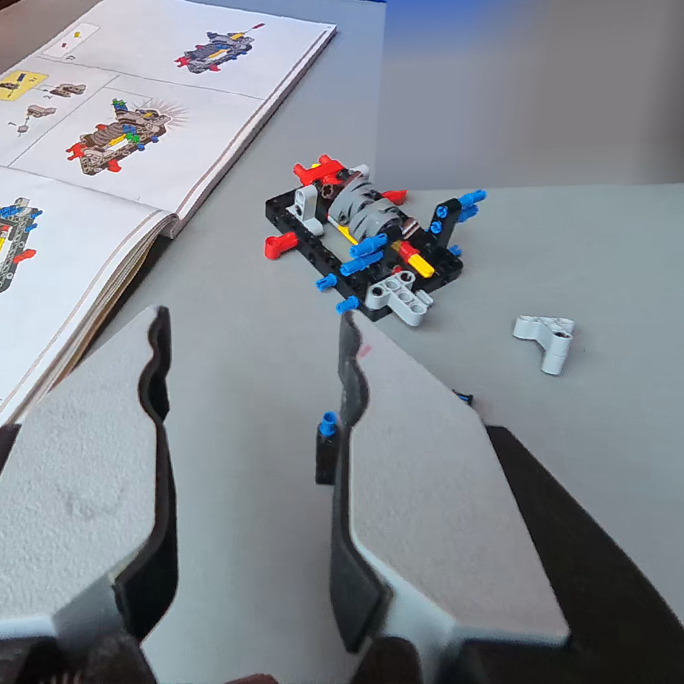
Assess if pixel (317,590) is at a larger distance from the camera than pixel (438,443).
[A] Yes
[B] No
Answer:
A
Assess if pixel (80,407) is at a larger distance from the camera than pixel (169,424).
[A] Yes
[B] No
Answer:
B
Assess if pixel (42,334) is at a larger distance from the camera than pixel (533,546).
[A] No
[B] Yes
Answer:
B
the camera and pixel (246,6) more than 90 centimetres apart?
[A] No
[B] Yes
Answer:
A
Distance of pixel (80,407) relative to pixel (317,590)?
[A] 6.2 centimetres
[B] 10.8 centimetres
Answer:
B
